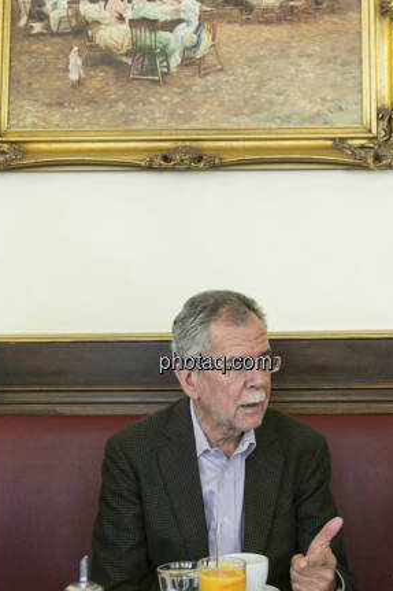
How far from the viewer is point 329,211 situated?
2.68 m

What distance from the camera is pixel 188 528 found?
6.90 ft

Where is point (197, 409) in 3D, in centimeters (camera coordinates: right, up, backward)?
(0, -29, -224)

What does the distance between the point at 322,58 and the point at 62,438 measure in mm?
1400

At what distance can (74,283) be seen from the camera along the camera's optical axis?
2.73 metres

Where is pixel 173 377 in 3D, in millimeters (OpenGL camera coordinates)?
(-70, -249, -2634)

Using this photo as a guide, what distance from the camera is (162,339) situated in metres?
2.63

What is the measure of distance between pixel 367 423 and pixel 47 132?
1323 millimetres

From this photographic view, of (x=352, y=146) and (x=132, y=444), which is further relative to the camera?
(x=352, y=146)

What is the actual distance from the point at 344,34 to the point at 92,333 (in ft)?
4.03

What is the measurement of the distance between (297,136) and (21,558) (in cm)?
147

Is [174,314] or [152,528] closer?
[152,528]

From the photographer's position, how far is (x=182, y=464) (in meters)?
2.16

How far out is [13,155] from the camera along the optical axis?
269 centimetres

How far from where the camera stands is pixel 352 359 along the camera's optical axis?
2.60 meters

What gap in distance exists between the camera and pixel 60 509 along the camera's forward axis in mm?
2445

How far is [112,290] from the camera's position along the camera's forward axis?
2715 mm

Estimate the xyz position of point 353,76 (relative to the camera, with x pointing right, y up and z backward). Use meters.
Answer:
(0.49, 0.69, -2.65)

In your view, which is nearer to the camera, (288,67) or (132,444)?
(132,444)

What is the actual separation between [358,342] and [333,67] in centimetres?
86

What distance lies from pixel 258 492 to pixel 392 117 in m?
1.21
